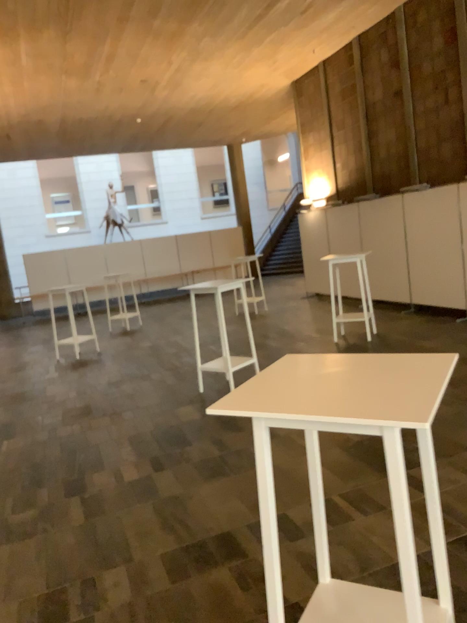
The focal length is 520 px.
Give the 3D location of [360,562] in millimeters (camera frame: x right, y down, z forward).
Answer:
(613, 1236, 2514)

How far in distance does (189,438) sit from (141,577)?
1.73 meters

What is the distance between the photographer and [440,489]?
9.62 feet

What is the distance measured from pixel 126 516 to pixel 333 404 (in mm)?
2344

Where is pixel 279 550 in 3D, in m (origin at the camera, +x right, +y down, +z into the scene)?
(0.23, 1.19, 2.55)

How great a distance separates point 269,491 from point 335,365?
1.44 ft

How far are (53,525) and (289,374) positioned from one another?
7.82 ft

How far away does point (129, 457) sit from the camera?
4152mm

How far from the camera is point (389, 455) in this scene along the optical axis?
1.33m

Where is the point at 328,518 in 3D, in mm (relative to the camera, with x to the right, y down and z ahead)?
(526, 1170, 2869)

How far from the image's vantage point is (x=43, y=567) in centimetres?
285

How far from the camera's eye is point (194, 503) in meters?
3.28

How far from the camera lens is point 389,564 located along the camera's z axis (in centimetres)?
250

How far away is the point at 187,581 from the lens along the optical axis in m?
2.57

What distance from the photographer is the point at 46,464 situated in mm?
4246

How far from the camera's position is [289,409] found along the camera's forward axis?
1370 millimetres
